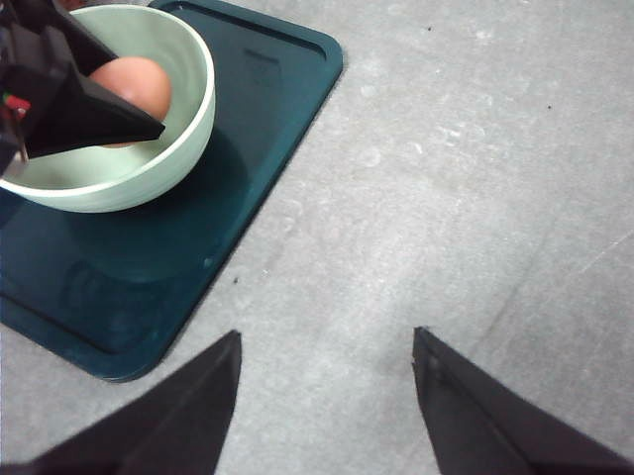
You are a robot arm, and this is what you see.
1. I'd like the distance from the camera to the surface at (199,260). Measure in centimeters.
Around 25.4 centimeters.
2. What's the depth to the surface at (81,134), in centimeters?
It's 21.4 centimeters away.
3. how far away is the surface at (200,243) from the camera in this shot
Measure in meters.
Looks like 0.260 meters.
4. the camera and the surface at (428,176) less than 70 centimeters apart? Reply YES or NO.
YES
